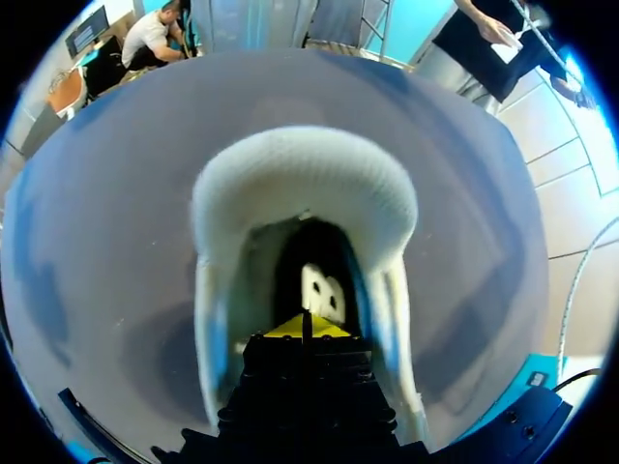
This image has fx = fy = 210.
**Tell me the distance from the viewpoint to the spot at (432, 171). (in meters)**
About 0.188 meters.

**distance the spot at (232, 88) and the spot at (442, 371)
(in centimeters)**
Roughly 37.3 centimeters in a straight line.

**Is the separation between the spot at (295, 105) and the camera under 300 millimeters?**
yes

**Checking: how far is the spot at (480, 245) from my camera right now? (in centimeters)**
18.7 centimeters, roughly.

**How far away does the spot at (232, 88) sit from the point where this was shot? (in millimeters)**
161 millimeters, roughly.

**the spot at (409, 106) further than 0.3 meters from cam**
no

